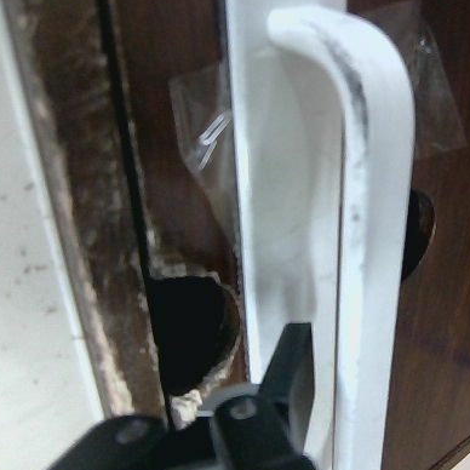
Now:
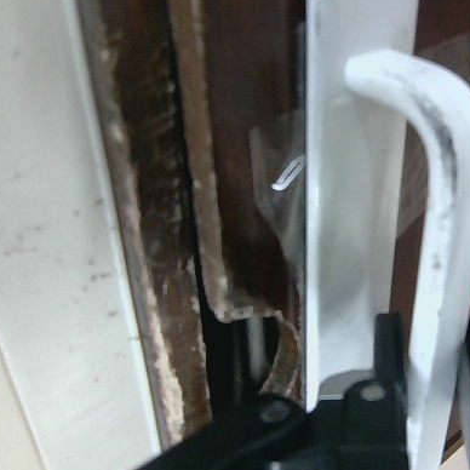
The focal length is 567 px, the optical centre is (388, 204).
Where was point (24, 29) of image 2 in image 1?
out of view
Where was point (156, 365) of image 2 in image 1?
[101, 367]
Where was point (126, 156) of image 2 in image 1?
[52, 135]
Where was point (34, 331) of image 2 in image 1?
out of view
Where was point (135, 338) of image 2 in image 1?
[78, 337]
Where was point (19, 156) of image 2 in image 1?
out of view
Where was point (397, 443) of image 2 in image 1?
on the gripper
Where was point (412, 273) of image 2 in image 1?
hidden
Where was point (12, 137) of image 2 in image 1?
out of view
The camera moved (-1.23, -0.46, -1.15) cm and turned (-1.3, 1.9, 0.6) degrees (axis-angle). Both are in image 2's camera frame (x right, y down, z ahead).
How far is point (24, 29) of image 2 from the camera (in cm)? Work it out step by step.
Match in image 1: out of view, so can't triangulate
Depth by eye ≈ 9.4 cm
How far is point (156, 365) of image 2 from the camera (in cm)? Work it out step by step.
Match in image 1: (101, 367)
Lens distortion: small
Corrected for the turn = (101, 367) rotated by (1.3, -1.9, -0.6) degrees = (81, 359)
Parallax in x = 81 − 156 = -75 px
Pixels from centre = 81 − 388 = -307 px
Depth = (focal length × move right − pixels from centre × move ahead) / parallax = (567 × (-1.23) − (-307) × (-1.15)) / (-75) = (-697.41 − 353.05) / (-75) = -1050.46 / (-75) = 14.0 cm
